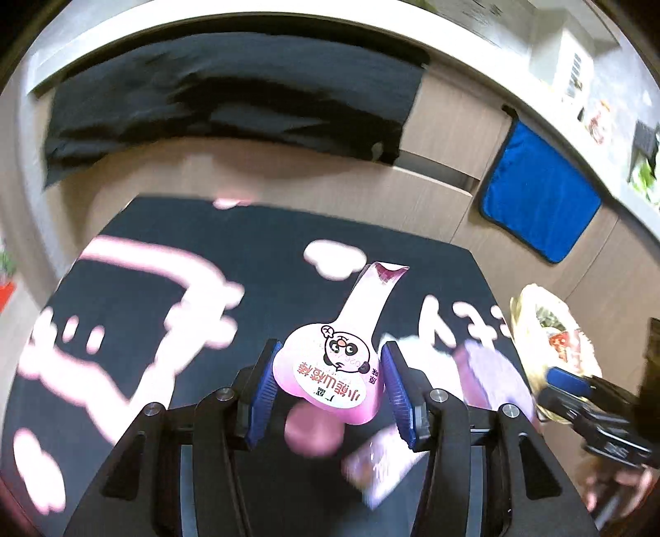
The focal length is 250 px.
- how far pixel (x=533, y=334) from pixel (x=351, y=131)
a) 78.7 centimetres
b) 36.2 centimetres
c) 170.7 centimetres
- b
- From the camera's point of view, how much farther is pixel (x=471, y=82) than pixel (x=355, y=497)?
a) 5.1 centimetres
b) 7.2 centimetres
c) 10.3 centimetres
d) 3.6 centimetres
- c
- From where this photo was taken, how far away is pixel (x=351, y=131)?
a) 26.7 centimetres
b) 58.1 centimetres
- a
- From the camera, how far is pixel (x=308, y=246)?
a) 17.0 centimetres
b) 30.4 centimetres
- b
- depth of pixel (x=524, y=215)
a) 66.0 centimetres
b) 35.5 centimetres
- b
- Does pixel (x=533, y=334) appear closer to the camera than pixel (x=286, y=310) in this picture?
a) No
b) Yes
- a
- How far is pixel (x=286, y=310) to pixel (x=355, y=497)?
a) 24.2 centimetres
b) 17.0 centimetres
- b
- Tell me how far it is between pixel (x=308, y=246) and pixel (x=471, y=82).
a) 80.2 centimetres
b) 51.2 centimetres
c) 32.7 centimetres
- c
